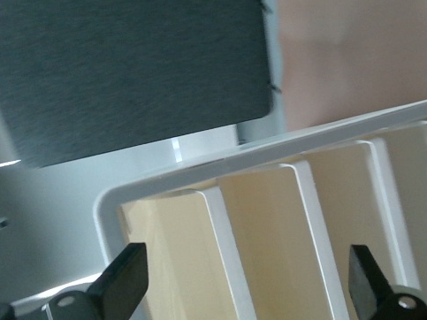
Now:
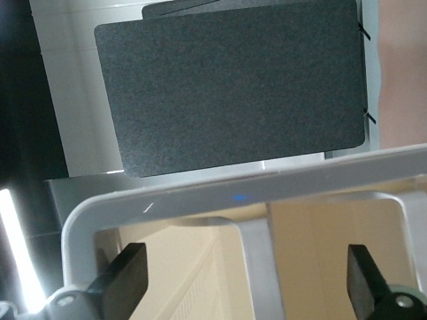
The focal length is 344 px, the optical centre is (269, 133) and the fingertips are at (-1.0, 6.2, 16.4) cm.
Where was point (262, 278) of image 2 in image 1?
[223, 229]
